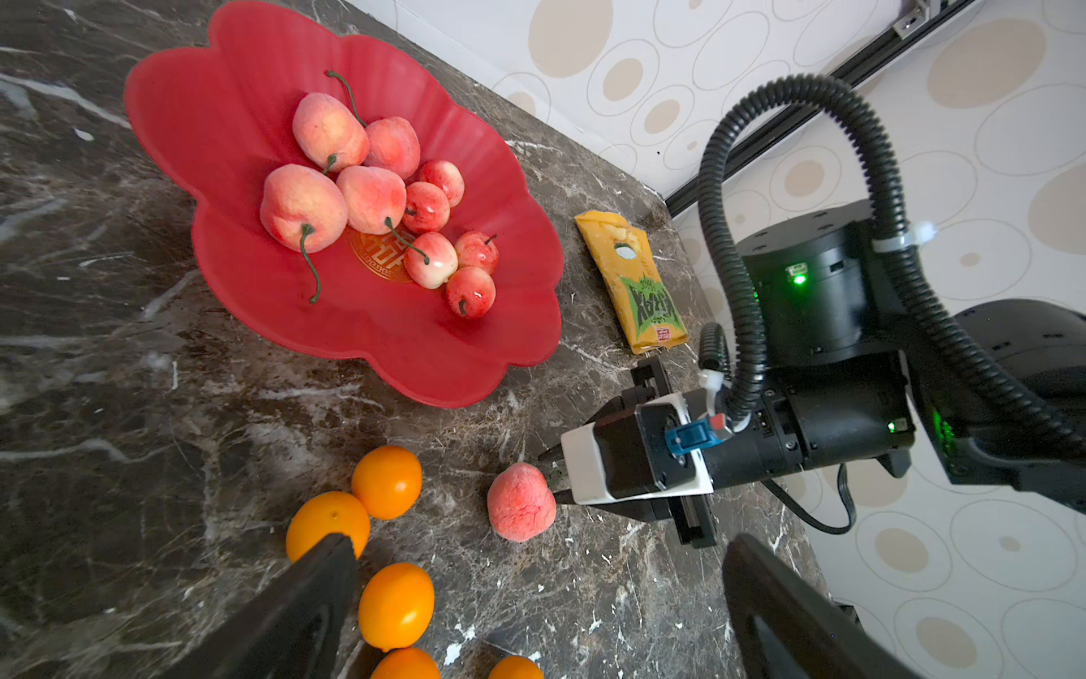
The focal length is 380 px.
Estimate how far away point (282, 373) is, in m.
0.20
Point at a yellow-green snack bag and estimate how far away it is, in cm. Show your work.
Pixel: (616, 241)
Edges: (604, 212), (662, 346)
Span in pixels = sqrt((662 - 604)**2 + (346 - 212)**2) = 146 px
Actual span ~ 18.3 cm
Distance from the camera = focal length * actual span / span in pixels = 380 * 18.3 / 146 = 47.6 cm
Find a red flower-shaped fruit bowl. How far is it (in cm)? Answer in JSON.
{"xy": [209, 102], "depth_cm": 18.7}
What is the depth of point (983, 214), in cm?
51.5
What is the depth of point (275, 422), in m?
0.19
